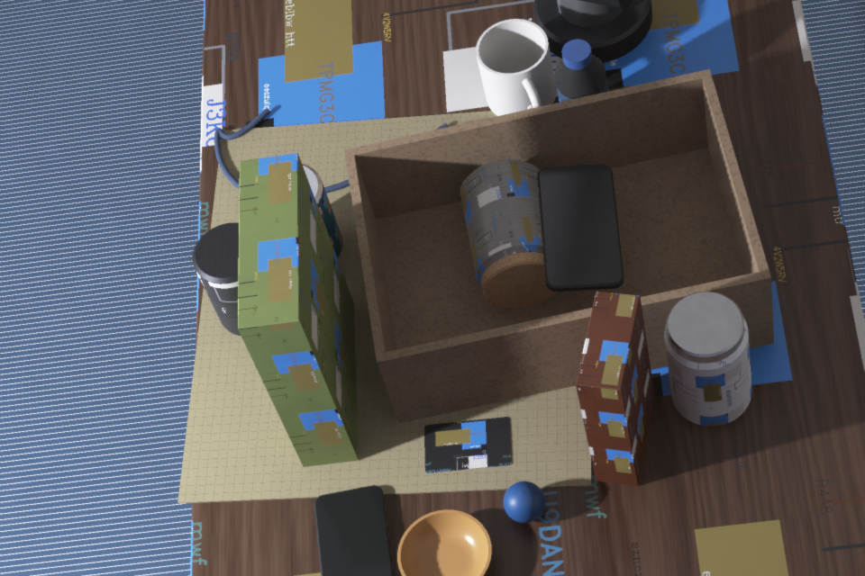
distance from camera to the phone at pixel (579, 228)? 1.96 meters.
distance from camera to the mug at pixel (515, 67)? 2.19 meters.
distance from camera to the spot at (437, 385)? 1.92 meters.
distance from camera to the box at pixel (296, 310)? 1.74 meters.
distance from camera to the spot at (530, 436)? 1.93 meters.
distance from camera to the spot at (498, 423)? 1.95 meters.
